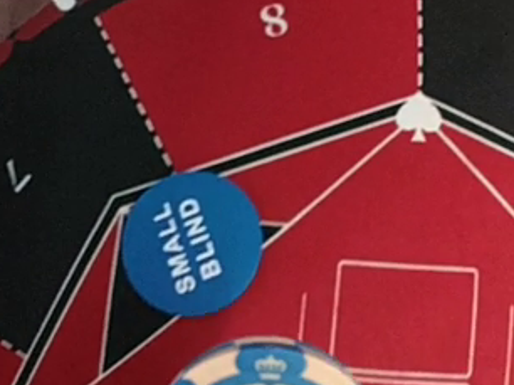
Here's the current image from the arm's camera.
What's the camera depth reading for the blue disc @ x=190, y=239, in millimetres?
Around 185 millimeters.
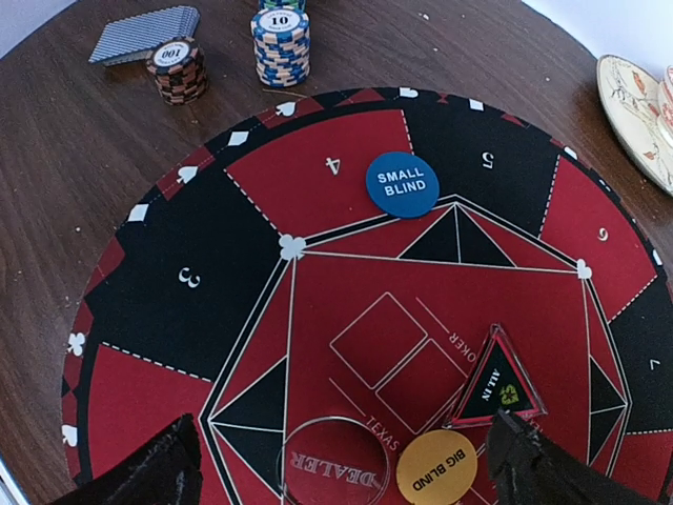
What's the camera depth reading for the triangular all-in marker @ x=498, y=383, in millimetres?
Around 188 millimeters.
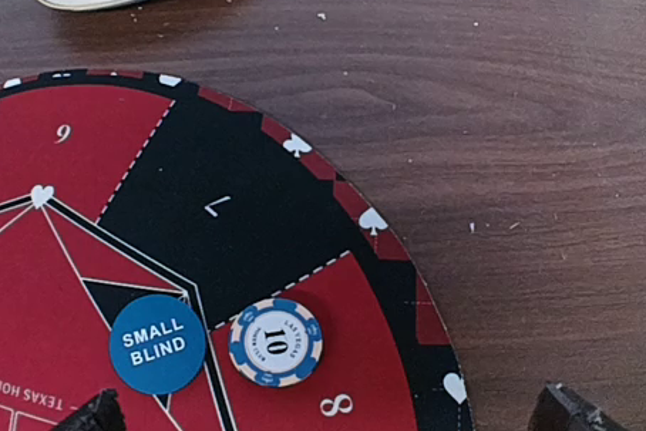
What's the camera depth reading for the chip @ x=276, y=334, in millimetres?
Around 202 millimeters.
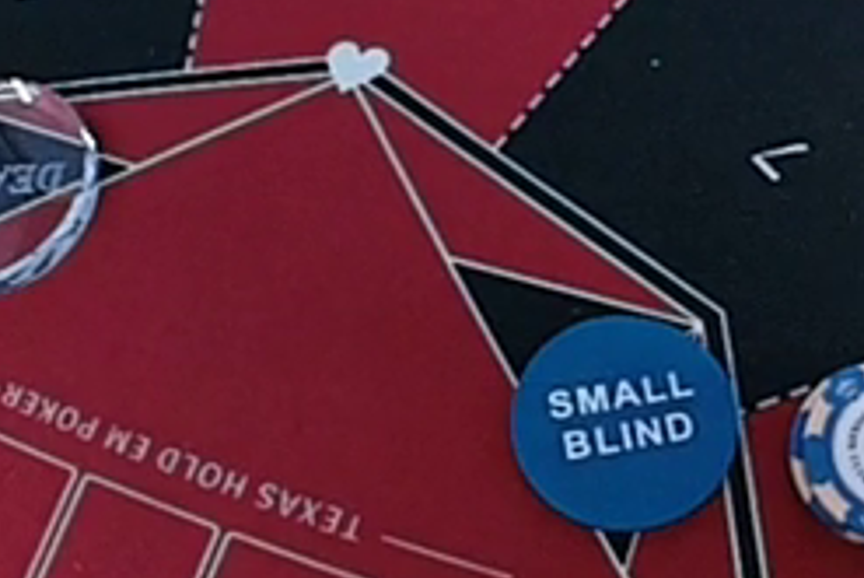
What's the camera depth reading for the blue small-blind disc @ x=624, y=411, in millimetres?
Around 248 millimeters.
